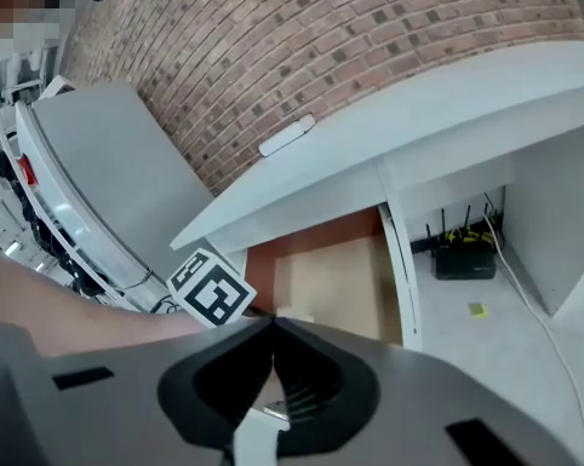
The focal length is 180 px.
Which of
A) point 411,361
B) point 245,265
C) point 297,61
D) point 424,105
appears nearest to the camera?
point 411,361

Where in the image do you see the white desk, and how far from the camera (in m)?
[433, 111], 0.119 m

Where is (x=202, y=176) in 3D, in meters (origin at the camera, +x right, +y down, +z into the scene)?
(-0.480, -0.309, 0.895)

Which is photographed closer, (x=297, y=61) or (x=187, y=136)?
(x=297, y=61)

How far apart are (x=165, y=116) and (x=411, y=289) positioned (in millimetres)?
1160

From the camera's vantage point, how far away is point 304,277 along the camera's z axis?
1.298 ft

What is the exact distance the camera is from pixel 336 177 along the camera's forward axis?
0.200 meters

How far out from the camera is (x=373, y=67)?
17.85 inches

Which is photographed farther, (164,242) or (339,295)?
(164,242)

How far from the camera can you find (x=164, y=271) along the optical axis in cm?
56.8

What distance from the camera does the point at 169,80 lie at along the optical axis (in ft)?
1.893

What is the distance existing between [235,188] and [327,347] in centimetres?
35.0

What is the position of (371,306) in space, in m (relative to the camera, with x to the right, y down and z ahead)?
(0.138, 0.128, 0.295)

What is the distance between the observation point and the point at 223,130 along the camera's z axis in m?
0.708

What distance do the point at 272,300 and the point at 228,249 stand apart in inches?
6.54

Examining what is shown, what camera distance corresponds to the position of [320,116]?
1.989 ft

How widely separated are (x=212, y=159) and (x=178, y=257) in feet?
1.645

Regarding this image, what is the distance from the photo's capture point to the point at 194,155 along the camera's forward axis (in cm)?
82.1
